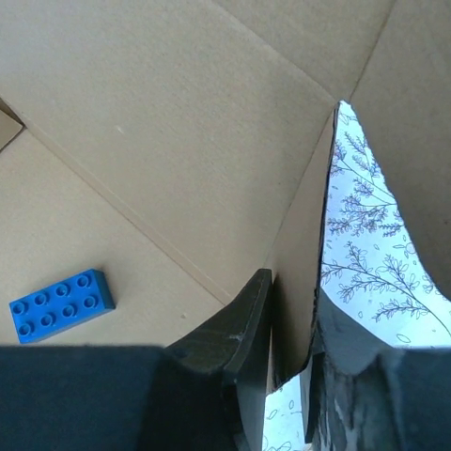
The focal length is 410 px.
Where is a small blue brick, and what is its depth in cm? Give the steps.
Position in the image: (72, 301)
Endpoints: (51, 284), (69, 327)
Size in pixels = sqrt((69 - 51)^2 + (327 - 284)^2) = 47 px
Actual size ≈ 3.4 cm
Distance from the camera = focal length * actual size / size in pixels = 410 * 3.4 / 47 = 29.7 cm
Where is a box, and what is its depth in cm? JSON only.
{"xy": [128, 157], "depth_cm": 21.6}
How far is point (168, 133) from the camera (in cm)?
16.7
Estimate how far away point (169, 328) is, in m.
0.303
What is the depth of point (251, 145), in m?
0.135
